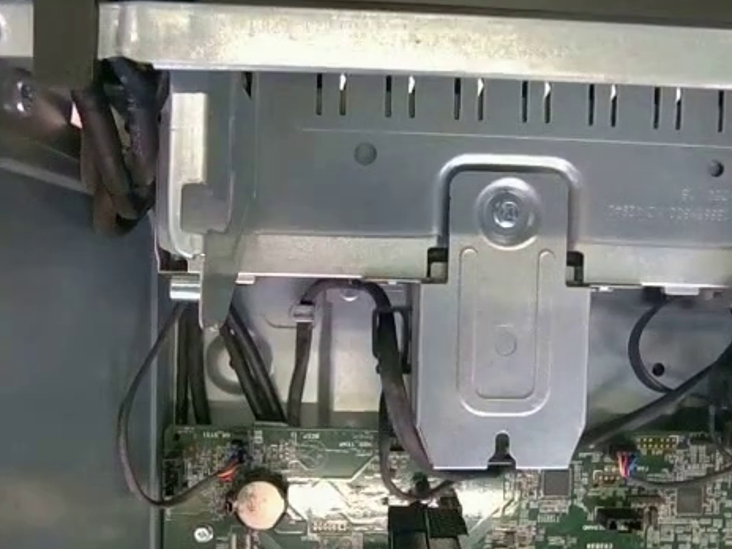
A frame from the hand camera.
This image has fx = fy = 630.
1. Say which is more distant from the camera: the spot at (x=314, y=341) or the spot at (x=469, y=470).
The spot at (x=314, y=341)
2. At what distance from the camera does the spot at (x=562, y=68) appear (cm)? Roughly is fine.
11 cm
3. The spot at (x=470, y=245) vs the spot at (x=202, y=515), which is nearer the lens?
The spot at (x=470, y=245)
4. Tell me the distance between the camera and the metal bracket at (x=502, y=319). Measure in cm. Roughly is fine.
17 cm
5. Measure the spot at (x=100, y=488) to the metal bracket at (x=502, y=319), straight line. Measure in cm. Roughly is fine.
14 cm
